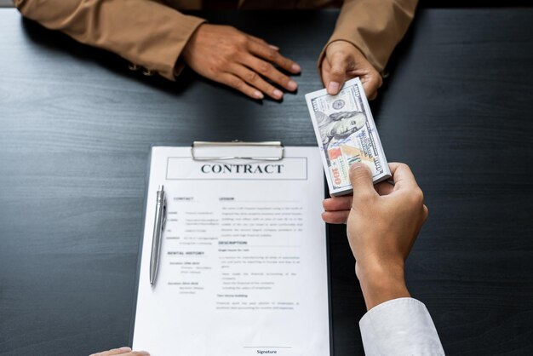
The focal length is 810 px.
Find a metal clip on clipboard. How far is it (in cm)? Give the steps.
Location: (238, 146)
Edges: (191, 151), (283, 151)
Apparent span = 283 − 191 = 92 px
True span ≈ 11.3 cm
Distance = focal length × true span / apparent span = 810 × 11.3 / 92 = 99.5 cm
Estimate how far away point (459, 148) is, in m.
0.98
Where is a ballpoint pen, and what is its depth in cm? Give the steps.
Location: (157, 233)
Edges: (151, 284), (163, 186)
Apparent span = √((163 − 151)² + (284 − 186)²) = 99 px
True span ≈ 11.4 cm
Distance = focal length × true span / apparent span = 810 × 11.4 / 99 = 93.3 cm
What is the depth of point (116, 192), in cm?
96.0
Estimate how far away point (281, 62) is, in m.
1.04
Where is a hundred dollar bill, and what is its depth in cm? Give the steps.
Location: (346, 134)
Edges: (336, 94), (351, 192)
Apparent span = √((351 − 336)² + (192 − 94)²) = 99 px
True span ≈ 11.4 cm
Distance = focal length × true span / apparent span = 810 × 11.4 / 99 = 93.3 cm
